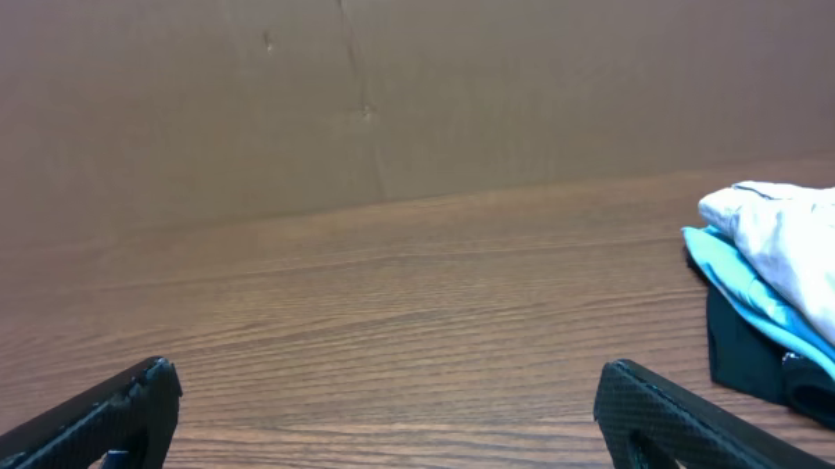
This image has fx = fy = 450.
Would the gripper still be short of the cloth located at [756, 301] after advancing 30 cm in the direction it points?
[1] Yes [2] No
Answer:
2
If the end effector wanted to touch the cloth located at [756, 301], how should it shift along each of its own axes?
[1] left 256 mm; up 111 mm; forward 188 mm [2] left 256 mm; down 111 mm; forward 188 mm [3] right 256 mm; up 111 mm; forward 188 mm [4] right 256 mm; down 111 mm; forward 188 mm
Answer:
4
